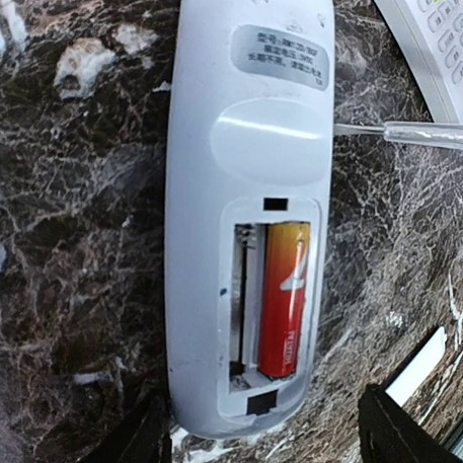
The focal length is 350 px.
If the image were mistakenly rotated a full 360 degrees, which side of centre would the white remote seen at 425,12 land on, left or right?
right
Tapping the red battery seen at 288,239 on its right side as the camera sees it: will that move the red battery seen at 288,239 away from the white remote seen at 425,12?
yes
